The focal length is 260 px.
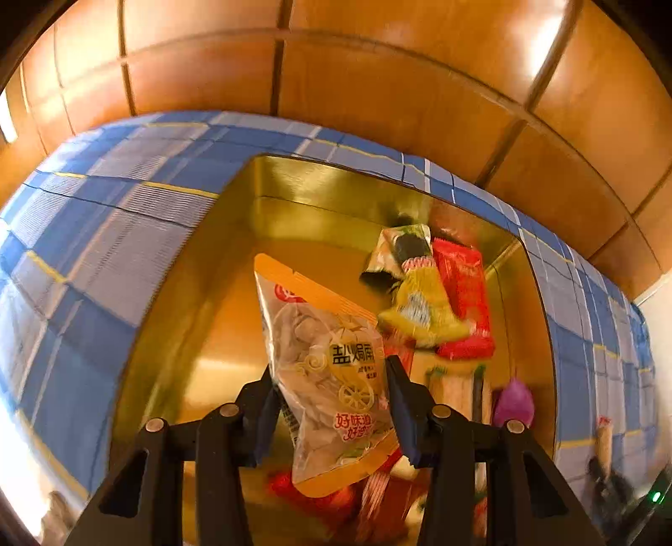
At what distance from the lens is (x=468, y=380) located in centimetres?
16.2

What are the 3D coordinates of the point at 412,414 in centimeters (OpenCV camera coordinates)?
(2.6, 3.9, 7.4)

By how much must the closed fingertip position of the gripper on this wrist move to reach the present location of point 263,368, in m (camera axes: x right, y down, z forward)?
(-0.047, 0.016, 0.034)

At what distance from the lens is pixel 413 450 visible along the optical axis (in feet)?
0.211

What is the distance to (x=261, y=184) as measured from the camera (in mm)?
220

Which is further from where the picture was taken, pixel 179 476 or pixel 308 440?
pixel 308 440

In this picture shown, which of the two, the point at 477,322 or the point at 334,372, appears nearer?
the point at 334,372

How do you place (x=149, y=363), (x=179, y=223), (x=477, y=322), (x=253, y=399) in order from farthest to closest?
(x=179, y=223) > (x=477, y=322) > (x=149, y=363) > (x=253, y=399)

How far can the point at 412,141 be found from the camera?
0.354 m

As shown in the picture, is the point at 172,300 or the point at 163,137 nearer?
the point at 172,300

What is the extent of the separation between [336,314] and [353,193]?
150 mm

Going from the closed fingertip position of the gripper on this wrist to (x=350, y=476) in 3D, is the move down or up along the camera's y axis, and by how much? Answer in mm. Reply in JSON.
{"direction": "down", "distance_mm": 45}

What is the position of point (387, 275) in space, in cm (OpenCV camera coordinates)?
(4.2, -1.4, 20.3)

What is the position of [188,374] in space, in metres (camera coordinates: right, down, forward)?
(-0.099, 0.056, 0.150)

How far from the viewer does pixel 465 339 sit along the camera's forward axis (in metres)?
0.181

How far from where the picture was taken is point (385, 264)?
198 millimetres

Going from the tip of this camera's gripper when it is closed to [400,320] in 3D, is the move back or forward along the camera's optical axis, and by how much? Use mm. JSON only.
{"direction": "forward", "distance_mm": 45}

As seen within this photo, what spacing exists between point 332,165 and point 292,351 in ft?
0.551

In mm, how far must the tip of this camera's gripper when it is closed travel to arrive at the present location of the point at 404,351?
67

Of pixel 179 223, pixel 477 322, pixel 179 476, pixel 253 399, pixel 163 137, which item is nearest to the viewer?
pixel 179 476

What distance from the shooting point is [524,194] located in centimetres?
35.6

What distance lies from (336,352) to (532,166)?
1.528ft

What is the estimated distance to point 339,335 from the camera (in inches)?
4.16

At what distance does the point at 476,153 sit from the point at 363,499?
0.465m

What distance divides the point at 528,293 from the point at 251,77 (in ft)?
1.607

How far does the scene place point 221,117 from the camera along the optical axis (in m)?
0.332

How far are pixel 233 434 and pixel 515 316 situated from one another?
249 millimetres
